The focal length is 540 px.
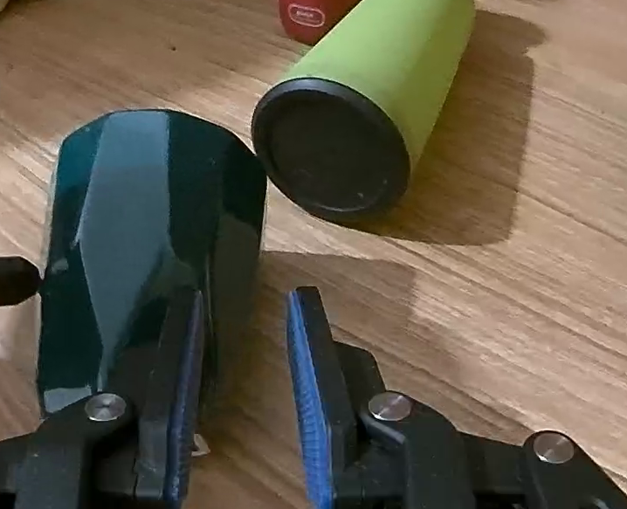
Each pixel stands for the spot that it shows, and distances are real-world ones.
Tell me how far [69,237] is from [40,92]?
0.676 ft

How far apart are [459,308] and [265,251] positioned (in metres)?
0.080

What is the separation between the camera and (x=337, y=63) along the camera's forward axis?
0.625ft

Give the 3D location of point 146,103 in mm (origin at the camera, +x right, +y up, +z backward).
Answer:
(-92, 82, -279)

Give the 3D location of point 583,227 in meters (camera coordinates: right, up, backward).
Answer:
(0.125, 0.008, -0.227)

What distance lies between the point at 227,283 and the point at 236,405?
4.8cm

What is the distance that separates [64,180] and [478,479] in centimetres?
13.1

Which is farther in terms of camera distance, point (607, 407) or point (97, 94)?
point (97, 94)

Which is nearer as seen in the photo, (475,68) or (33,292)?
(33,292)

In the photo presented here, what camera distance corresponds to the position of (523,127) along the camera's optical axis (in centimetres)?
27.4

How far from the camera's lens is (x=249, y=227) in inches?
6.32

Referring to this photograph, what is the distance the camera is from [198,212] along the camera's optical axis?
141mm

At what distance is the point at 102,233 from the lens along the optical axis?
0.431 feet

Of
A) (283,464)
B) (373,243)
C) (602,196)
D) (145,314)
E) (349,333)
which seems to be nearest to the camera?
(145,314)

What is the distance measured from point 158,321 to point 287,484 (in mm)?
69

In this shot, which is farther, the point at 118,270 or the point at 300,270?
the point at 300,270

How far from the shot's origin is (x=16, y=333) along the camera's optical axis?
0.182 metres

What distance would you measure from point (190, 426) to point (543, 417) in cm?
13.4

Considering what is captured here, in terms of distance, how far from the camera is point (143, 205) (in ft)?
0.444

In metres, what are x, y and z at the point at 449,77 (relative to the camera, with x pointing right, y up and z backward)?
(0.065, 0.080, -0.237)

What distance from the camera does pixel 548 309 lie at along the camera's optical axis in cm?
19.9

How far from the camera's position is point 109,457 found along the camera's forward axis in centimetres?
7.3

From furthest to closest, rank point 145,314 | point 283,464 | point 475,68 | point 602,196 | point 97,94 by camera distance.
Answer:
point 475,68
point 97,94
point 602,196
point 283,464
point 145,314
